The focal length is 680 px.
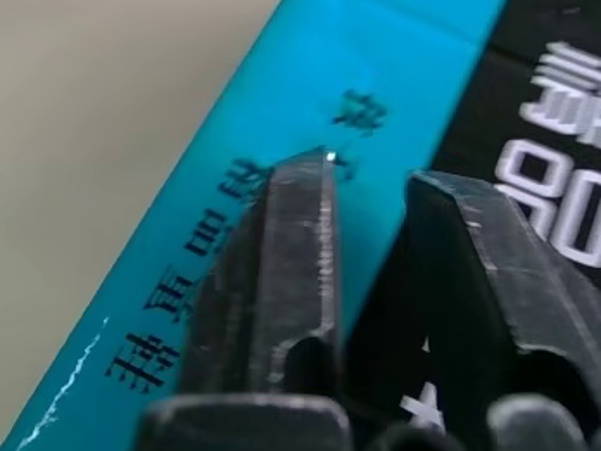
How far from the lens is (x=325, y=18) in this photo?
134 mm

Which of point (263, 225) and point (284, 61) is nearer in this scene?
point (263, 225)

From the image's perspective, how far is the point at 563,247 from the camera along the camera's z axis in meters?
0.12

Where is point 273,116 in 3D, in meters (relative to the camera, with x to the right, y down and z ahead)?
(-0.005, -0.020, 0.127)

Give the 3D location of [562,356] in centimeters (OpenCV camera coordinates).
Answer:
(2.5, 1.3, 6.6)

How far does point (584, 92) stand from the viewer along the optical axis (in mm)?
126

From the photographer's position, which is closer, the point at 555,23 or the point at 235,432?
the point at 235,432

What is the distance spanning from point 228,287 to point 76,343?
5.2 centimetres

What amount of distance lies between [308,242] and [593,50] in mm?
85

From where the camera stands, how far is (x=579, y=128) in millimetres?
123

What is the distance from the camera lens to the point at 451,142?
0.12m

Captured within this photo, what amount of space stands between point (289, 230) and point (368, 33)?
67 millimetres

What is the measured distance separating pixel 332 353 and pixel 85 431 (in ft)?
0.19

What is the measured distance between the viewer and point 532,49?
129 mm

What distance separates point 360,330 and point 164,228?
1.49 inches

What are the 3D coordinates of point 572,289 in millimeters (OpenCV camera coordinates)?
(29, 7, 73)

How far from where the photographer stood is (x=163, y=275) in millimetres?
116

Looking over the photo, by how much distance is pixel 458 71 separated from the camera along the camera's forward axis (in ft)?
0.42

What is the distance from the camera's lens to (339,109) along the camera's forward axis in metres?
0.13

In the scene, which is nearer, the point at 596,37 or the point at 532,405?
the point at 532,405

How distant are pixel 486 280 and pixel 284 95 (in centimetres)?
6.7
